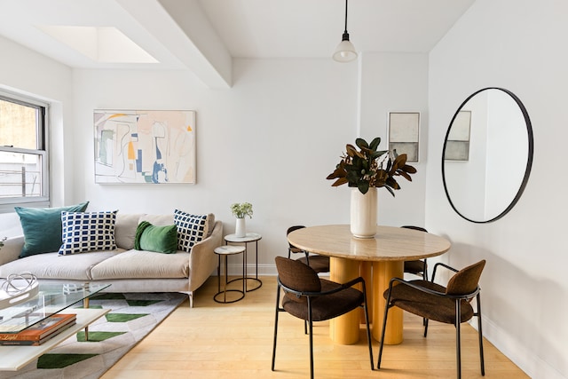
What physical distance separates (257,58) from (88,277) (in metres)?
2.98

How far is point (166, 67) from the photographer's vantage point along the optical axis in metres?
3.32

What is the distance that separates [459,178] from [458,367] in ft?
5.13

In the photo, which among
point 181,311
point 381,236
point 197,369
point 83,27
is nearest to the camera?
point 197,369

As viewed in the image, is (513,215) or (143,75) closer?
(513,215)

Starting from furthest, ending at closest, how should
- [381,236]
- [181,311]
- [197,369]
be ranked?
[181,311] > [381,236] > [197,369]

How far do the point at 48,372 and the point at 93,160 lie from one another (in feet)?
8.09

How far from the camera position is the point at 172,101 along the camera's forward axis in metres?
3.41

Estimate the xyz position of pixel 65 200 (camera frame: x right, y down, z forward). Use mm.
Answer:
(-2728, 133, 3361)

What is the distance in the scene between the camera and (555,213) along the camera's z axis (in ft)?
5.11

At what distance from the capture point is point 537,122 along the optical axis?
66.6 inches

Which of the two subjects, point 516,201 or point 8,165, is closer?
point 516,201

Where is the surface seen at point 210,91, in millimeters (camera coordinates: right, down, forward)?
(-923, -1231, 3398)

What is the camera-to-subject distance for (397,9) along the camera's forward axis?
2381mm

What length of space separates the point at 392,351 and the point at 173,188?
9.55 feet

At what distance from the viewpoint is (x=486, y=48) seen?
2.15 m

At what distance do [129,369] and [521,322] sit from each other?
2.63 meters

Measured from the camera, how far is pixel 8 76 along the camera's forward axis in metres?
2.79

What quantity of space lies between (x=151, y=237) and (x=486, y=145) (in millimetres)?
3185

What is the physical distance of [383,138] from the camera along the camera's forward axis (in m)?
3.18

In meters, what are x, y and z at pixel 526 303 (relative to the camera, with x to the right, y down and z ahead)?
(1.58, 0.75, 1.76)

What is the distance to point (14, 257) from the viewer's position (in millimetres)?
2682

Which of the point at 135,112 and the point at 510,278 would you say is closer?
the point at 510,278
